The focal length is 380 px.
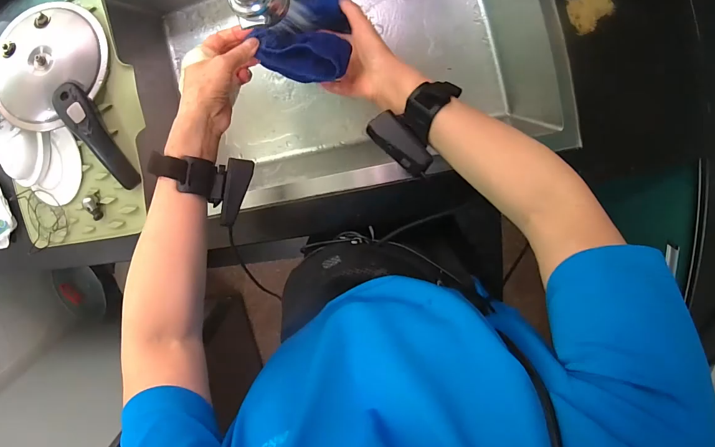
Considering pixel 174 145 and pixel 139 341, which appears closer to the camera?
pixel 139 341

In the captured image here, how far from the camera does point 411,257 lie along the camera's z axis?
45.5cm

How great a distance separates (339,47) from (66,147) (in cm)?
45.1

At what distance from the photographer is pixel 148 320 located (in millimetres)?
292

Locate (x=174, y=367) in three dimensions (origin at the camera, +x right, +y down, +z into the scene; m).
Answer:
(-0.147, 0.122, 0.275)

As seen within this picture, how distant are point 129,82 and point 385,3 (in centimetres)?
44.3

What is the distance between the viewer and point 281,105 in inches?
25.55

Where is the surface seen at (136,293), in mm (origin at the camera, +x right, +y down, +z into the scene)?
(-196, 66, 298)

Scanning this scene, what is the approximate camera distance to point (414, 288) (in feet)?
1.107

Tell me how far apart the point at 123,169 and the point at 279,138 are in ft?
0.950

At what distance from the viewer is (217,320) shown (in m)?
1.368

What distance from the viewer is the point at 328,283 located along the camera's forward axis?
1.477ft

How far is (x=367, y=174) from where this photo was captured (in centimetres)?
50.9

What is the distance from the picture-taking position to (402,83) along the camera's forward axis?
382 mm

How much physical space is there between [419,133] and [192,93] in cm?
22.7

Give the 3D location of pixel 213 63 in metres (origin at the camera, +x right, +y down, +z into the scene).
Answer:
(-0.140, -0.159, 0.338)

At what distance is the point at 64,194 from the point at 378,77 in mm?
524

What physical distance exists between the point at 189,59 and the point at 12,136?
0.377m

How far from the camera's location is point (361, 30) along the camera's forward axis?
0.392 metres
